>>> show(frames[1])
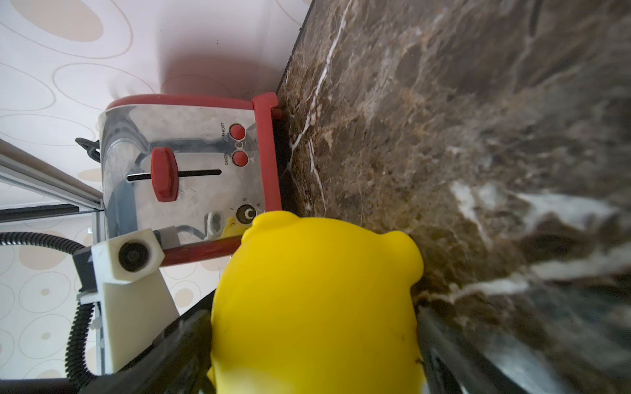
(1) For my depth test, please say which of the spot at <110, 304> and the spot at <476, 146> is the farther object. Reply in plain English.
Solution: Between the spot at <110, 304> and the spot at <476, 146>, the more distant from the lens is the spot at <110, 304>.
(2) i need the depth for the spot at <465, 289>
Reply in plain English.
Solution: Along the camera's viewing axis, the spot at <465, 289> is 0.097 m out.
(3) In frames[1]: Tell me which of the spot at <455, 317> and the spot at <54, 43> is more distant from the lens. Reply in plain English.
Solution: Measured from the camera, the farther of the spot at <455, 317> and the spot at <54, 43> is the spot at <54, 43>.
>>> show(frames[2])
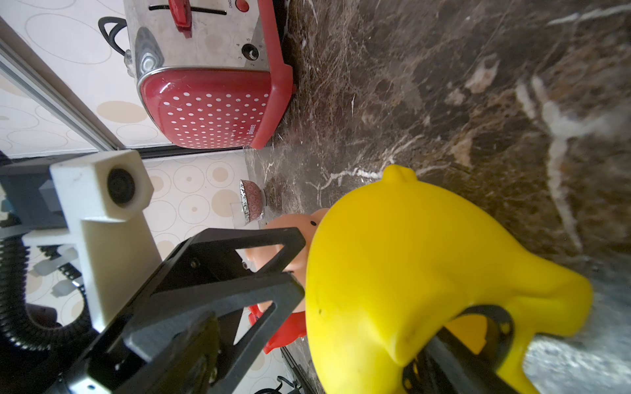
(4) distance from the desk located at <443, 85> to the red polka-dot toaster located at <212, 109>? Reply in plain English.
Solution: The distance from the desk located at <443, 85> to the red polka-dot toaster located at <212, 109> is 0.279 m.
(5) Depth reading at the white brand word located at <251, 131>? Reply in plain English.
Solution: The white brand word located at <251, 131> sits 0.399 m from the camera.
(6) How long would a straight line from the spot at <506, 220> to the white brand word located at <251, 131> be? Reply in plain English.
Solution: A straight line from the spot at <506, 220> to the white brand word located at <251, 131> would be 0.377 m long.
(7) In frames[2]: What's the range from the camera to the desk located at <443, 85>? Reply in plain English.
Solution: Looking through the camera, the desk located at <443, 85> is about 0.129 m away.
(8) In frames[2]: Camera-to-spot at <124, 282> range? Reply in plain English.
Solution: The spot at <124, 282> lies at roughly 0.128 m from the camera.
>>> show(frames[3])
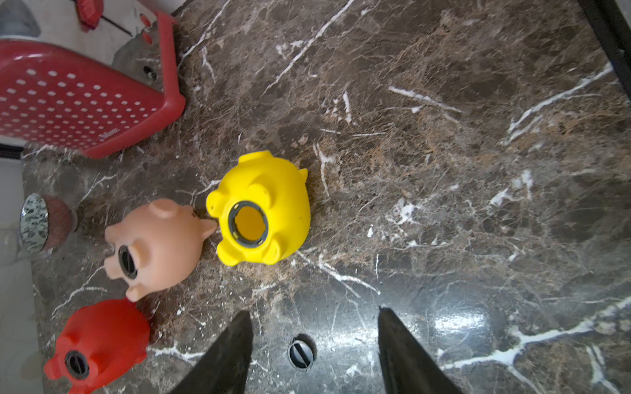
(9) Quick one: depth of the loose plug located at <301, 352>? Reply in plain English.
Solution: Looking through the camera, the loose plug located at <301, 352> is about 0.296 m away.
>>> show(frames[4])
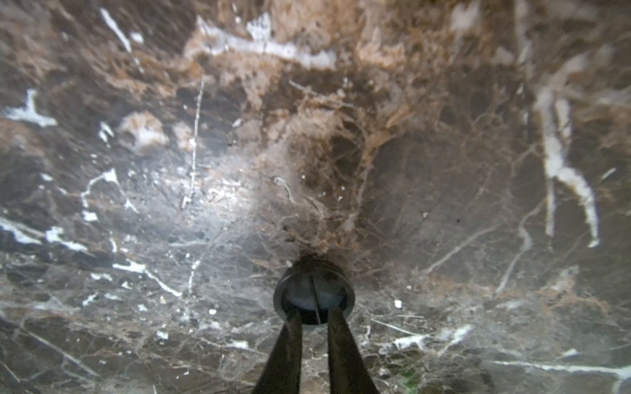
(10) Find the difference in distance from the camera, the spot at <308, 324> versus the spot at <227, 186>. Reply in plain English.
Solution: From the viewpoint, the spot at <308, 324> is farther than the spot at <227, 186> by approximately 0.022 m.
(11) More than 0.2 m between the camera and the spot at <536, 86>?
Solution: No.
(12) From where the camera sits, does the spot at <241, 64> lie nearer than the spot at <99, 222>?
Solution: Yes.
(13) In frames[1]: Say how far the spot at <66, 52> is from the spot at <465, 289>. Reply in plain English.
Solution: The vector from the spot at <66, 52> to the spot at <465, 289> has a length of 0.415 m.
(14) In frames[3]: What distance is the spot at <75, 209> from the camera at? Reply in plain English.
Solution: Looking through the camera, the spot at <75, 209> is about 0.505 m away.
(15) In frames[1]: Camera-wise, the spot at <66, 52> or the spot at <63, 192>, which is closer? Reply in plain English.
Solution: Between the spot at <63, 192> and the spot at <66, 52>, the nearer to the camera turns out to be the spot at <66, 52>.
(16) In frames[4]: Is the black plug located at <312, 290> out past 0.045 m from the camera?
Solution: Yes.
